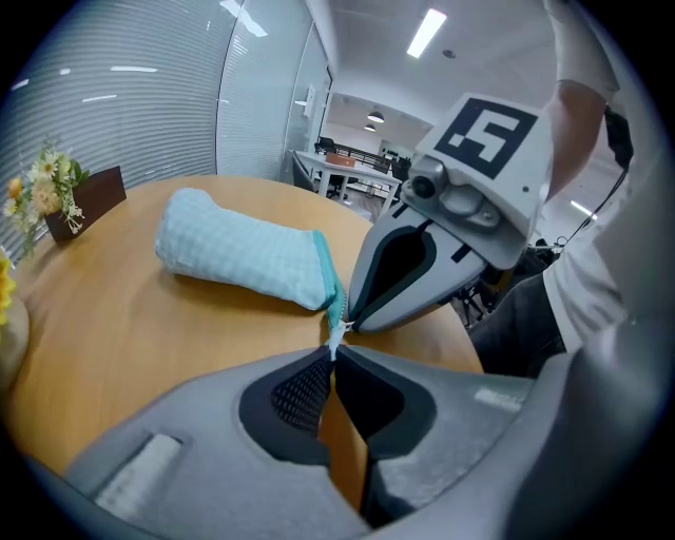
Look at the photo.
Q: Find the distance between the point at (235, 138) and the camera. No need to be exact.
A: 82cm
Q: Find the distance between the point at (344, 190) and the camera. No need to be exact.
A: 245cm
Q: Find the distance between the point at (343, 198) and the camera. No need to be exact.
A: 270cm
